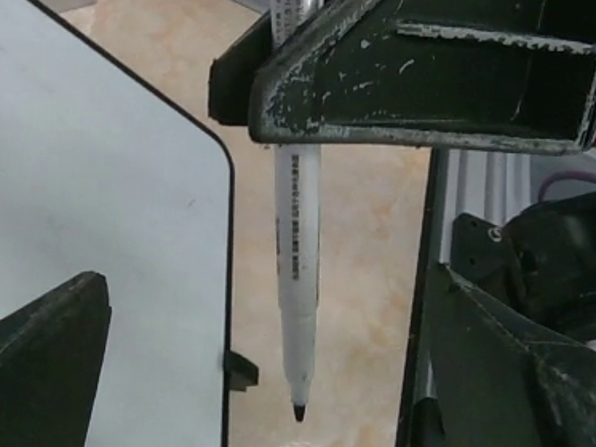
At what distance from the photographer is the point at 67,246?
30.8cm

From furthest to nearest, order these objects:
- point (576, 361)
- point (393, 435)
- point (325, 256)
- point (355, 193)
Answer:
point (355, 193)
point (325, 256)
point (393, 435)
point (576, 361)

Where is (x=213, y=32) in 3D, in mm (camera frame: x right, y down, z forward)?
(-79, -178, 572)

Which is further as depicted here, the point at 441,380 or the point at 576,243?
the point at 576,243

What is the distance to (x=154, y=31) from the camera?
0.545 m

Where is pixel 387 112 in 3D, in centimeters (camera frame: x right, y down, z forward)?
(1.8, -2.3, 13.1)

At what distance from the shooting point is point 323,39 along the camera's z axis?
11.8 cm

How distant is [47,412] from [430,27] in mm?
103

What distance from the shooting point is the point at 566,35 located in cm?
13.6

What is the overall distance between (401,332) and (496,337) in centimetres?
39.6

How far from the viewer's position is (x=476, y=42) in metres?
0.134

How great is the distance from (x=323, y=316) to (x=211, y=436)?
5.37 inches

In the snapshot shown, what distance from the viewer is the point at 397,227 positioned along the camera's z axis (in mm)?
540

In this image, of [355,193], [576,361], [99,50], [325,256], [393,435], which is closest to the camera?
[576,361]

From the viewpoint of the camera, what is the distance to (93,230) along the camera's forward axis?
329mm

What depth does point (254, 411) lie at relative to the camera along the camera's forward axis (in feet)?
1.357

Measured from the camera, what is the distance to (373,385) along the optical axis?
45.6cm

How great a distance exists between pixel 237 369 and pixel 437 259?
0.727 feet

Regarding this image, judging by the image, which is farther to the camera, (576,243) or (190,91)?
(190,91)

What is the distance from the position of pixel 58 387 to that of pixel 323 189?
0.426 m

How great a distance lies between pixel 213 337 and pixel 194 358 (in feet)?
0.076

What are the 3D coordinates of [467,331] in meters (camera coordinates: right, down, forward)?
(0.030, 0.019, 0.115)

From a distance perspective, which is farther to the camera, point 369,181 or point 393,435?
point 369,181
